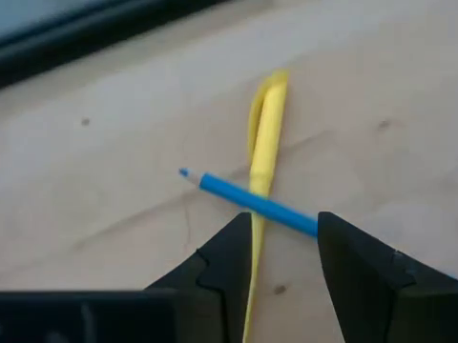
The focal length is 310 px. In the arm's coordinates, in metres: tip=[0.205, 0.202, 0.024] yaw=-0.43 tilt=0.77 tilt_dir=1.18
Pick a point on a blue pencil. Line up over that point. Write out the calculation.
Blue pencil: pixel (274, 211)
Spot straight below the gripper: (284, 247)
Offset right in the image: about -0.004 m
Offset up in the image: about 0.014 m
Image right, in the arm's axes = (cos(yaw), sin(yaw)) = (cos(-0.43), sin(-0.43)) = (0.909, -0.417)
Image up, in the arm's axes = (-sin(yaw), cos(yaw)) = (0.417, 0.909)
Move = offset right * image right + offset up * image up = -0.004 * (0.909, -0.417) + 0.014 * (0.417, 0.909) = (0.002, 0.014) m
Target = tip + move = (0.205, 0.202) + (0.002, 0.014) = (0.207, 0.216) m
Distance to move = sqrt(0.002^2 + 0.014^2) = 0.014 m
Lined up before the move (within 0.02 m)? 0.014 < 0.02, so yes
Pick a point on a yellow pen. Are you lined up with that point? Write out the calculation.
Yellow pen: pixel (270, 98)
Spot straight below the gripper: (284, 247)
Offset right in the image: about -0.004 m
Offset up in the image: about 0.079 m
Image right, in the arm's axes = (cos(yaw), sin(yaw)) = (cos(-0.43), sin(-0.43)) = (0.909, -0.417)
Image up, in the arm's axes = (-sin(yaw), cos(yaw)) = (0.417, 0.909)
Move = offset right * image right + offset up * image up = -0.004 * (0.909, -0.417) + 0.079 * (0.417, 0.909) = (0.029, 0.073) m
Target = tip + move = (0.205, 0.202) + (0.029, 0.073) = (0.234, 0.275) m
Distance to move = sqrt(0.029^2 + 0.073^2) = 0.079 m
Lined up (within 0.02 m)? 0.079 >= 0.02, so no
